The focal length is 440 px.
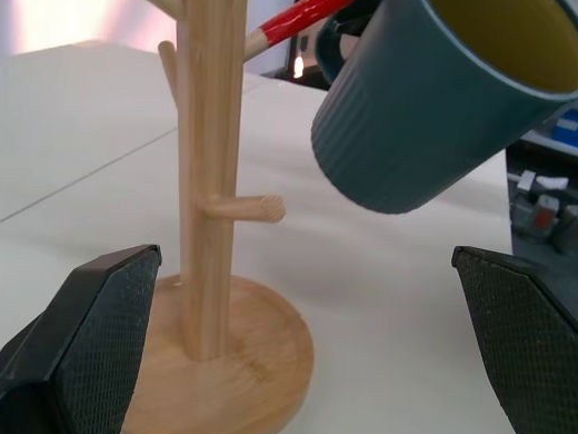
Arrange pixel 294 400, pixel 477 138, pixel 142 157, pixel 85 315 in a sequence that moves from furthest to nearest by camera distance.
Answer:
pixel 142 157, pixel 294 400, pixel 477 138, pixel 85 315

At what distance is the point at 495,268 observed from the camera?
0.086 metres

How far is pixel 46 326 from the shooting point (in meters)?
0.063

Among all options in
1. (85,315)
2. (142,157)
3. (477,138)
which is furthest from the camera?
(142,157)

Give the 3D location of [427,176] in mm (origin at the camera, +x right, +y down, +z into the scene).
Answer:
(57, -17, 185)

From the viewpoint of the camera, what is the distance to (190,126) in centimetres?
16.5

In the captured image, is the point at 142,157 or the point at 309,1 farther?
the point at 142,157

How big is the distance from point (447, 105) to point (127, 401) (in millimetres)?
134

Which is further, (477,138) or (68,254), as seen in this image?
(68,254)

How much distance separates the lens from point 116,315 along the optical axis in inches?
2.90

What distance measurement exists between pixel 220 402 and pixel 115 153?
1.056 feet

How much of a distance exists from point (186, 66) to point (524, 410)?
14.2cm

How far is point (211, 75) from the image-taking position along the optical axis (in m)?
0.158

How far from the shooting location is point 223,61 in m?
0.156

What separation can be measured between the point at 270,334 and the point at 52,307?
0.205 meters

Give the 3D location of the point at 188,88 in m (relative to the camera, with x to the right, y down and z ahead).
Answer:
(-0.037, -0.047, 0.159)

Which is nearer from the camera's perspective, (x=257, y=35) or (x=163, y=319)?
(x=257, y=35)

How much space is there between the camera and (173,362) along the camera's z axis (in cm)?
23.7

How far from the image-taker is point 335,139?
7.85 inches

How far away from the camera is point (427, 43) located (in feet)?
0.474

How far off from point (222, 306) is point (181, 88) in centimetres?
10.9

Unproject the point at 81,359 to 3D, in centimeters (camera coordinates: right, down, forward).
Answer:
(-3.0, 2.1, 6.2)
